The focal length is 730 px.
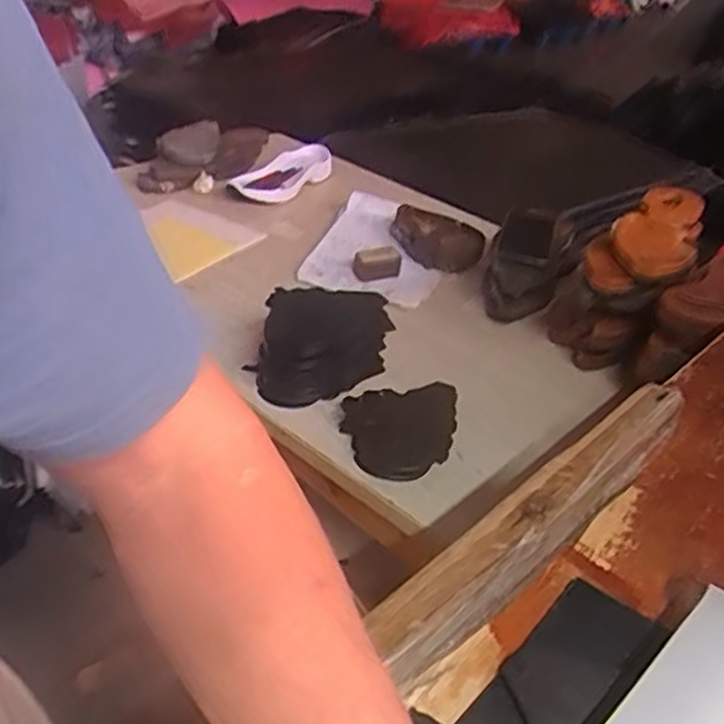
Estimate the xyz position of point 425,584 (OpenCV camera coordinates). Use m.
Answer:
(0.036, 0.124, 0.404)

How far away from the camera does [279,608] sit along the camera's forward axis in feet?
0.938

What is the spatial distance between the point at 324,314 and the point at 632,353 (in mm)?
383

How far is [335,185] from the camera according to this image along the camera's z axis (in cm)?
140.2

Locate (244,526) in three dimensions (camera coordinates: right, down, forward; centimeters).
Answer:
(-4.9, 6.9, 30.3)

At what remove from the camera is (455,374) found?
2.872ft

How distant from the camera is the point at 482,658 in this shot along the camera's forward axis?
0.392m

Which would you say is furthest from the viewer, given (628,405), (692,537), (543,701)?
(628,405)

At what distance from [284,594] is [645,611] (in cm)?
24.0

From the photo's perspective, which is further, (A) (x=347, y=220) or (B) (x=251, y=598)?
(A) (x=347, y=220)

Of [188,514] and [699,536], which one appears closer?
[188,514]

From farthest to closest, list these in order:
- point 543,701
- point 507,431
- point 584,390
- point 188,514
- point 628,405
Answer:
1. point 584,390
2. point 507,431
3. point 628,405
4. point 543,701
5. point 188,514

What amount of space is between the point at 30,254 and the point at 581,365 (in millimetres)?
819

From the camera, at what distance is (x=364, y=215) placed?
1267 millimetres

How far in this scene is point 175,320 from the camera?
304 mm

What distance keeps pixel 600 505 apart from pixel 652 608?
0.082m

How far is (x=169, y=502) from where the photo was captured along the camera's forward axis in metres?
0.311

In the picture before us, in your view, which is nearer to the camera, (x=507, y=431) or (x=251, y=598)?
(x=251, y=598)

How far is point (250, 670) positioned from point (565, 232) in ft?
3.063

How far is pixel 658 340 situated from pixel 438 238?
426mm

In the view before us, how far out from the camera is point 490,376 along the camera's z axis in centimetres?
89.8

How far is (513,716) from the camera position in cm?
36.0

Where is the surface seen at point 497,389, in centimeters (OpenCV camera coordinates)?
(16.5, 3.3, 88.6)
